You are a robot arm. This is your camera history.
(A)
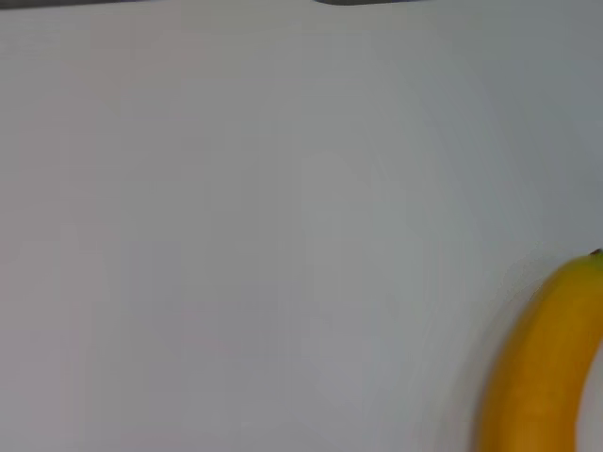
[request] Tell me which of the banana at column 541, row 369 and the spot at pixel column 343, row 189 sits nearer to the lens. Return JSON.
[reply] {"estimate": "banana at column 541, row 369"}
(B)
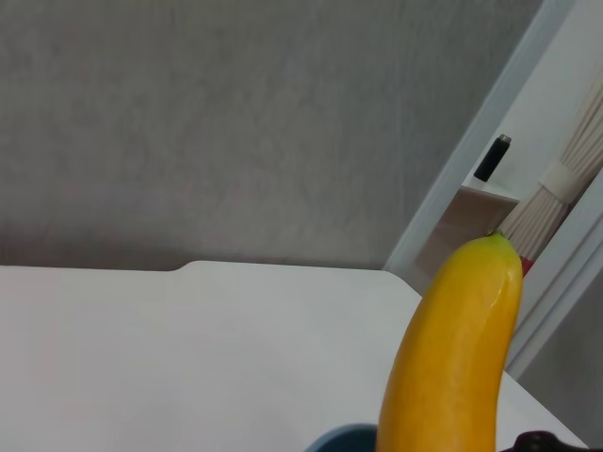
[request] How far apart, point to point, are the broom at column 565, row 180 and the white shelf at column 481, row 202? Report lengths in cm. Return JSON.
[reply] {"estimate_cm": 21.5}
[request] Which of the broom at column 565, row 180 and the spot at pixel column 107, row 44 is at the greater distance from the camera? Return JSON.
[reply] {"estimate": "broom at column 565, row 180"}
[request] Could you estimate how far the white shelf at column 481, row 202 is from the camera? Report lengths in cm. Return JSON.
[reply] {"estimate_cm": 147.8}
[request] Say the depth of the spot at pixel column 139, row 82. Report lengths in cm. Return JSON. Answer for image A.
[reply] {"estimate_cm": 38.4}
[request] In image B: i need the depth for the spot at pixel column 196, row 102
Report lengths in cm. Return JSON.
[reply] {"estimate_cm": 46.3}
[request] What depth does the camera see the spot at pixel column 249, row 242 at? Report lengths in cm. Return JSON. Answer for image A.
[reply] {"estimate_cm": 32.4}
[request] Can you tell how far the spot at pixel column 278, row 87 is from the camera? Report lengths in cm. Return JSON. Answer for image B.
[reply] {"estimate_cm": 50.8}
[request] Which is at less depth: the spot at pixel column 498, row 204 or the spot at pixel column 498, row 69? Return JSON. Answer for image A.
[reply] {"estimate": "spot at pixel column 498, row 204"}
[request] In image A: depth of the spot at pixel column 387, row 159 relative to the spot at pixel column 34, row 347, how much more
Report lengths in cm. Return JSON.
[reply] {"estimate_cm": 8.2}
